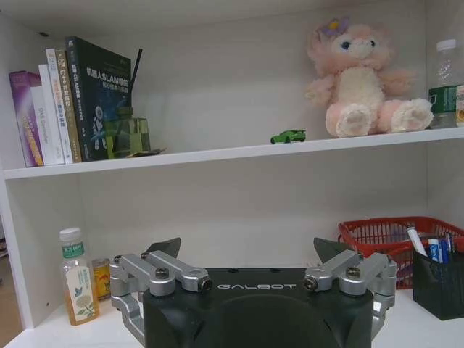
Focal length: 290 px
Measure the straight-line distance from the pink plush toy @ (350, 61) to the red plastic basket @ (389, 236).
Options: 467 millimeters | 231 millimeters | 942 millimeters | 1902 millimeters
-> 467 millimeters
